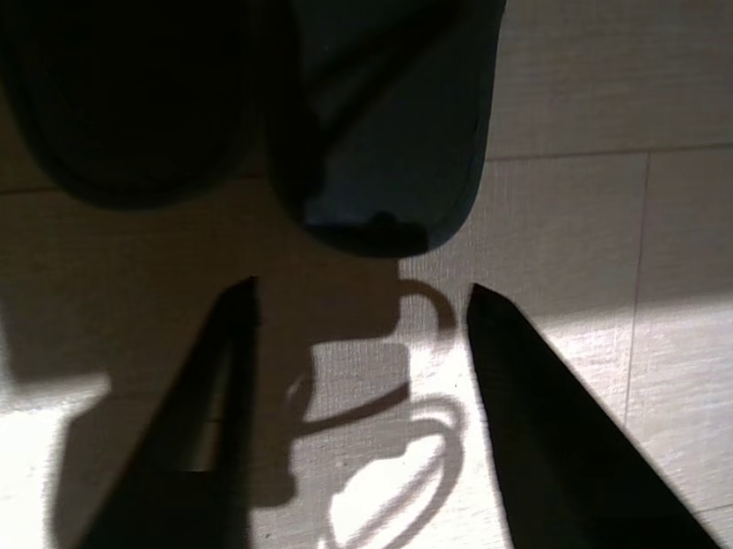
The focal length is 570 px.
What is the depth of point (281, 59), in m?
0.186
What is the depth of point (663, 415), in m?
0.295
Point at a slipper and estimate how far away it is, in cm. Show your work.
Pixel: (379, 67)
Edge pixels: (266, 128), (487, 128)
Apparent span = 487 - 266 = 221 px
Actual span ≈ 8.1 cm
Distance from the camera = focal length × actual span / apparent span = 570 × 8.1 / 221 = 20.9 cm
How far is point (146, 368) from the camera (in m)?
0.216
